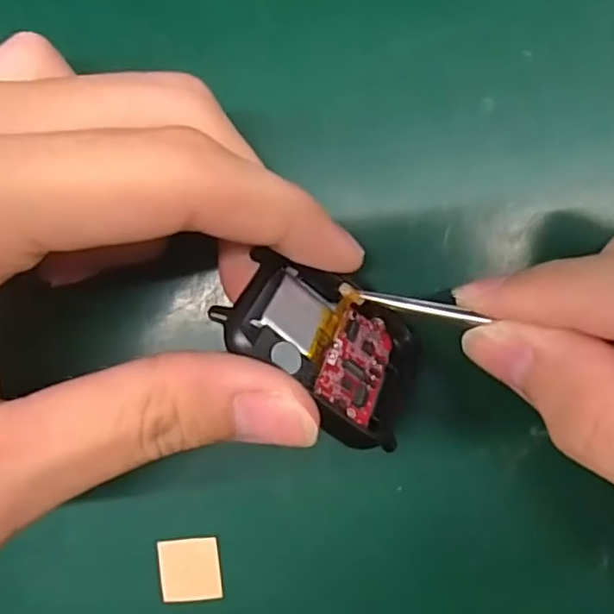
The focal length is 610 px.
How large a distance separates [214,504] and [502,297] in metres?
0.087

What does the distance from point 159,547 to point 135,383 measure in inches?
2.47

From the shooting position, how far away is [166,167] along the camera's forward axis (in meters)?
0.103

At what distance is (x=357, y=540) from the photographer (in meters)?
0.154

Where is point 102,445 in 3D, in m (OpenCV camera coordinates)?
(-0.037, 0.025, 0.110)

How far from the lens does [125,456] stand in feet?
0.370

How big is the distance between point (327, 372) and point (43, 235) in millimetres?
64

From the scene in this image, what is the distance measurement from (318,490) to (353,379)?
3.5 centimetres

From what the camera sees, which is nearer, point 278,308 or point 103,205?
point 103,205

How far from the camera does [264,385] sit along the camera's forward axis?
115 mm

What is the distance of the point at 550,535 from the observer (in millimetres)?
152

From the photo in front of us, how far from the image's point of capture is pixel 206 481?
15.2cm

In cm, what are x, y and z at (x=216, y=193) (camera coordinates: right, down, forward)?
(-1.7, -2.1, 11.0)

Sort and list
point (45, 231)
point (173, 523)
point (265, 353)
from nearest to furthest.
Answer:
point (45, 231), point (265, 353), point (173, 523)

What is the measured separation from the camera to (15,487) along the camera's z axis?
104 millimetres

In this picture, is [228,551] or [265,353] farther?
[228,551]

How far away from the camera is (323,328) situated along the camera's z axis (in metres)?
0.139

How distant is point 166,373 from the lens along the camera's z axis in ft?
0.376

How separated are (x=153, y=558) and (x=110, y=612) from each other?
0.058ft

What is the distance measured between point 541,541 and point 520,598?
0.015 meters

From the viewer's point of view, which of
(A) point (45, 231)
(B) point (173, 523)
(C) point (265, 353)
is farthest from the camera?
(B) point (173, 523)

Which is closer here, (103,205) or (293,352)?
(103,205)

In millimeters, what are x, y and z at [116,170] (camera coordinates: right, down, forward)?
(-31, -22, 100)
